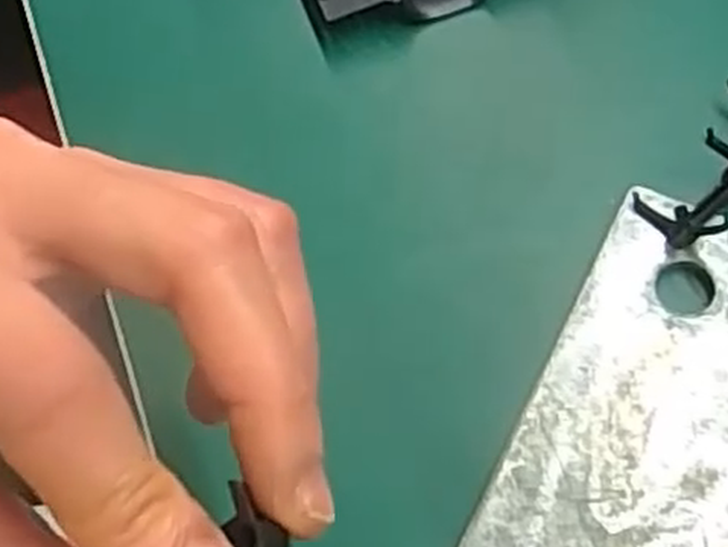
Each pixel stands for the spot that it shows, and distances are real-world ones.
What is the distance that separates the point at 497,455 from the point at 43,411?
16.0 centimetres

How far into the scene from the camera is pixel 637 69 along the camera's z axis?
1.126ft

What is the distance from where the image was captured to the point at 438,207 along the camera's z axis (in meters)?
0.32

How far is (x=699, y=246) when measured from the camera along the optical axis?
0.30 metres

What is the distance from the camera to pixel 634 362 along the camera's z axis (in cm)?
28.7

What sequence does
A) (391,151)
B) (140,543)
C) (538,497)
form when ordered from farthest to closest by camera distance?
(391,151)
(538,497)
(140,543)

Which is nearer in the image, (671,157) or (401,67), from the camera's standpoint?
(671,157)

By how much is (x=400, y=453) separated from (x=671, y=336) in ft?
0.28

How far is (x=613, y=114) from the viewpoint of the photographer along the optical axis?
335 mm

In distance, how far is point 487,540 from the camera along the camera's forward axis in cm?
27.0

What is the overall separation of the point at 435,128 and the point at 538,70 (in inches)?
1.72

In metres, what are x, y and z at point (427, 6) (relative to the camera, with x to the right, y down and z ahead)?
(0.023, -0.098, 0.361)

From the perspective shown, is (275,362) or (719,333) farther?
(719,333)

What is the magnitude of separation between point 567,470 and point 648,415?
0.093 ft

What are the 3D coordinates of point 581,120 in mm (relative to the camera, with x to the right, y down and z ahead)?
(74, -52, 335)

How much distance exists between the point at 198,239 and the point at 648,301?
0.17 meters

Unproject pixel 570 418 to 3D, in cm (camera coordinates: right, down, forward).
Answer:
(5.9, 4.1, 28.2)

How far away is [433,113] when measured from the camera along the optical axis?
1.134ft

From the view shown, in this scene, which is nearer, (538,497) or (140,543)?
(140,543)

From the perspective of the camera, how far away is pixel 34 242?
0.18 metres

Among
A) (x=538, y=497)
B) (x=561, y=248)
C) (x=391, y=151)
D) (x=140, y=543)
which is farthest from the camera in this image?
(x=391, y=151)

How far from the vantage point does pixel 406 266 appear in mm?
314

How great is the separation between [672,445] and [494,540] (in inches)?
2.22
